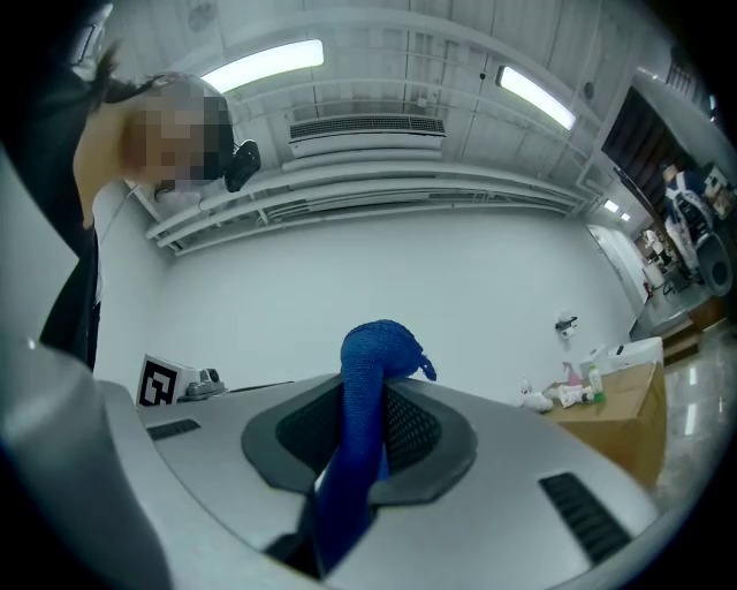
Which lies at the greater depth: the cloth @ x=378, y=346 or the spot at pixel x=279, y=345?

I'd go with the spot at pixel x=279, y=345.

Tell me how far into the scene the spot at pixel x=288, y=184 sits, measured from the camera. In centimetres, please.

Roughly 129.1 centimeters from the viewpoint.

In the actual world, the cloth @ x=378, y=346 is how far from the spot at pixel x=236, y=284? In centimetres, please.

Best guess: 169.5 centimeters.

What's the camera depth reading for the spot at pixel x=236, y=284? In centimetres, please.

About 133.8 centimeters.

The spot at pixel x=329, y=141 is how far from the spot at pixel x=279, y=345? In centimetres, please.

Around 155.8 centimeters.

